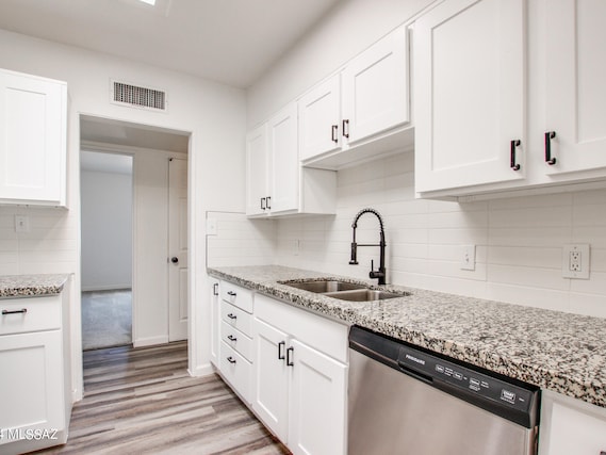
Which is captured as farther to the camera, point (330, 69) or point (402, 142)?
point (330, 69)

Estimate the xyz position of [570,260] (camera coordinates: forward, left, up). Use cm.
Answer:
(118, -95, -12)

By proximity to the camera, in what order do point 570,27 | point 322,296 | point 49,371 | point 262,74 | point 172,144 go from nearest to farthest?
1. point 570,27
2. point 322,296
3. point 49,371
4. point 262,74
5. point 172,144

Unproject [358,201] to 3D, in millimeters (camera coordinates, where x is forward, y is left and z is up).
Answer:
(2181, -360, 166)

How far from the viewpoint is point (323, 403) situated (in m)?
1.41

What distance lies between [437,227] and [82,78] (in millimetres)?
2646

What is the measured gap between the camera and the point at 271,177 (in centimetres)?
259

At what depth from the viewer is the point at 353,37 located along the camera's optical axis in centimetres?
192

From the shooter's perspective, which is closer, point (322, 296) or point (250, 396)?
point (322, 296)

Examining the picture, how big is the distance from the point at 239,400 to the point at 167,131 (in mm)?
2209

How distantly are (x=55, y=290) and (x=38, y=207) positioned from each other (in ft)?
2.59

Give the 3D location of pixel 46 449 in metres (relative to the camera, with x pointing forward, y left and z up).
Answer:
(1.87, 1.42, -1.23)

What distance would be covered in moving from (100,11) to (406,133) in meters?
2.00

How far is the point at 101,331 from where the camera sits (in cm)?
404

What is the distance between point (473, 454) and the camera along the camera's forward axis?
83 centimetres

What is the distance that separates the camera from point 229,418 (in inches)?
86.1

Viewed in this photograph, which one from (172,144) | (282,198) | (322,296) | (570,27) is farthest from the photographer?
(172,144)

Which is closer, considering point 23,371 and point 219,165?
point 23,371

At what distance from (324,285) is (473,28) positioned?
1.57 metres

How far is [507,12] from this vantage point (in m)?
1.08

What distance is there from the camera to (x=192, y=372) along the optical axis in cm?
285

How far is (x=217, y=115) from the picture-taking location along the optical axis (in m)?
3.01

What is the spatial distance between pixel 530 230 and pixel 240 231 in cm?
226
